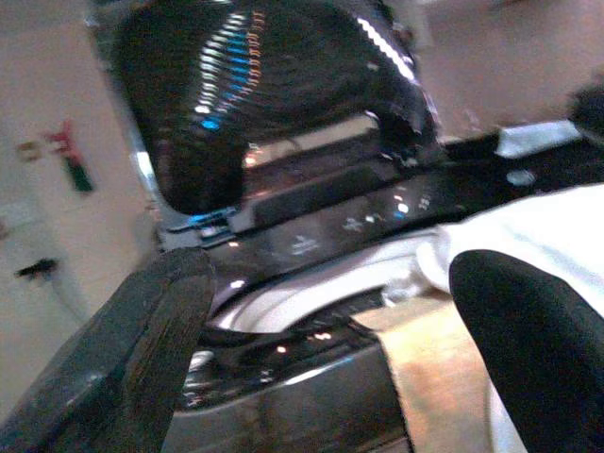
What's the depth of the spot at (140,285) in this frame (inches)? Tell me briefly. From the viewpoint of this photo, the spot at (140,285) is 2.9 in away.
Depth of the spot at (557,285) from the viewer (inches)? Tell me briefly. The estimated depth of the spot at (557,285) from the camera is 2.9 in.
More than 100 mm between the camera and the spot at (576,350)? No
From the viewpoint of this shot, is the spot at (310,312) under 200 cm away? Yes
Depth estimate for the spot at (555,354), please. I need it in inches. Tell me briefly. From the lens, the spot at (555,354) is about 2.6 in away.
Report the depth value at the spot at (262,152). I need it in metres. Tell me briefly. From the lens, the spot at (262,152) is about 0.567 m away.
